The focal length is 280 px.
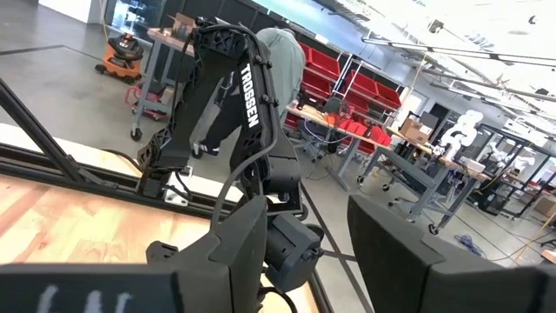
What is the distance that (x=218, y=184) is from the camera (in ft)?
2.559

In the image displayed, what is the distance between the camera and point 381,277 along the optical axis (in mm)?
77

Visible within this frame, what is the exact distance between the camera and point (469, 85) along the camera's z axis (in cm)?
518.1

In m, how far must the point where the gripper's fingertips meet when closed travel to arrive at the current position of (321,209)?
2.858

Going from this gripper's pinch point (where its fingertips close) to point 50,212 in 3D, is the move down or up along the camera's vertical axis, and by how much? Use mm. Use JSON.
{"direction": "down", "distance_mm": 76}

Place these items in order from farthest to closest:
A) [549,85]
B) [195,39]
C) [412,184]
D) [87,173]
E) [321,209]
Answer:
1. [549,85]
2. [412,184]
3. [321,209]
4. [87,173]
5. [195,39]

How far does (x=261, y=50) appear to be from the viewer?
410 mm

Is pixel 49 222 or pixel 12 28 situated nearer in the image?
pixel 49 222

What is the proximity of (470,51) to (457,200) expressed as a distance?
8.693ft

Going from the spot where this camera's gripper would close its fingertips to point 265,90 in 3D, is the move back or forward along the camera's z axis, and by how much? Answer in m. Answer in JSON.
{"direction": "forward", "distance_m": 0.292}

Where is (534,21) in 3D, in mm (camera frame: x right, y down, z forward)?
(3300, -1763, 3574)

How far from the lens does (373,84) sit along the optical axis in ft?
15.448

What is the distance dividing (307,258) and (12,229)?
1.480ft

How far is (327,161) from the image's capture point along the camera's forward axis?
4389 millimetres

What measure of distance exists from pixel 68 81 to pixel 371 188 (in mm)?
3997

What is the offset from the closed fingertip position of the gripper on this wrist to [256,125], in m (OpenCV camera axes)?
(-0.040, -0.061, 0.257)

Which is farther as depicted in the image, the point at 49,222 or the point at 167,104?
the point at 167,104

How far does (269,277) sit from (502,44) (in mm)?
5486

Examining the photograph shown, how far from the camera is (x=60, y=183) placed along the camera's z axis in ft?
1.756

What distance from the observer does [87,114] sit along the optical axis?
2577mm

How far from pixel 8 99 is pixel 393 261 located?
2.066 ft

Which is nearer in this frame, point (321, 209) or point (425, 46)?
point (321, 209)

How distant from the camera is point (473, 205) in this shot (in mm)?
5150

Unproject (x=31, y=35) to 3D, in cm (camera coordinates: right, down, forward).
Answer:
(-334.3, -165.5, 373.0)

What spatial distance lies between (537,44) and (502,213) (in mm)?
2961

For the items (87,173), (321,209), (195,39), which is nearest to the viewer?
(195,39)

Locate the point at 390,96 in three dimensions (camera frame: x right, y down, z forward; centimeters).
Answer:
(192.7, -105.4, 481.6)
